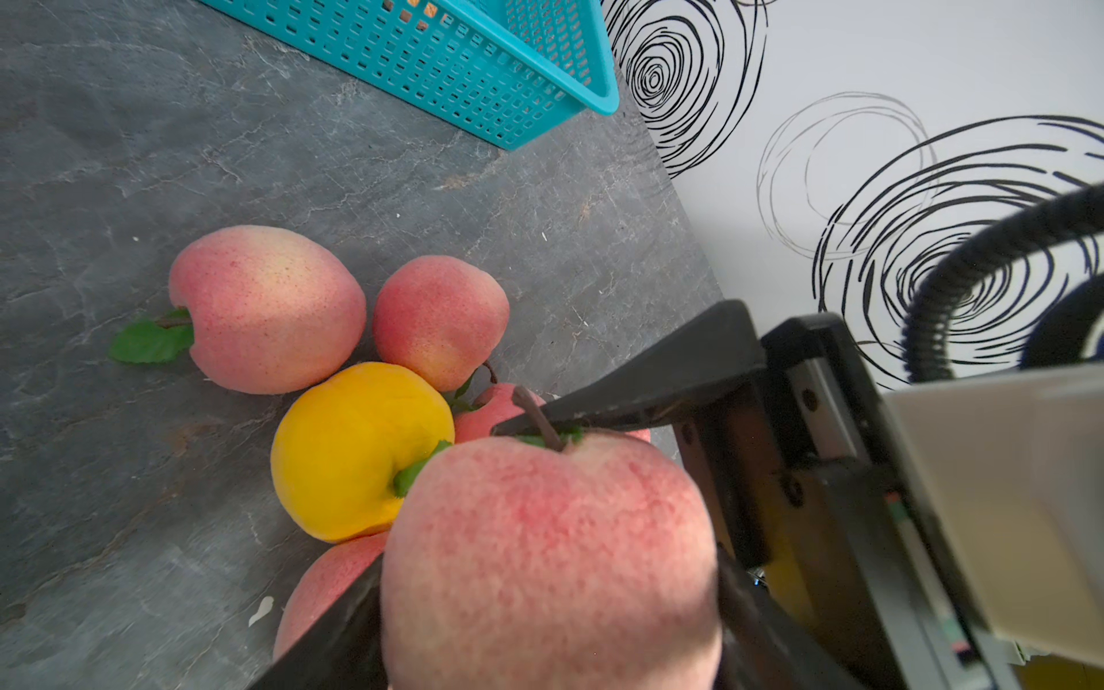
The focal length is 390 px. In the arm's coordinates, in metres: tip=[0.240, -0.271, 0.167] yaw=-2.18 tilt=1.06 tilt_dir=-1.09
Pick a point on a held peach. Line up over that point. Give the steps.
Held peach: pixel (549, 562)
Where the gripper would land: (549, 567)
Error right in the picture ~ -0.019 m
Error up in the picture ~ 0.003 m
Picture right, in the arm's axes = (cos(yaw), sin(yaw)) = (cos(-2.18), sin(-2.18)) = (-0.572, -0.820)
Picture up, in the arm's axes = (-sin(yaw), cos(yaw)) = (0.820, -0.572)
Move = error right * picture right + error up * picture up = -0.019 * (-0.572, -0.820) + 0.003 * (0.820, -0.572) = (0.013, 0.014) m
New position = tip + move = (0.240, -0.271) + (0.013, 0.014) = (0.253, -0.257) m
Distance to move = sqrt(0.013**2 + 0.014**2) = 0.019 m
Lined up before moving (within 0.02 m)? 0.019 < 0.02, so yes
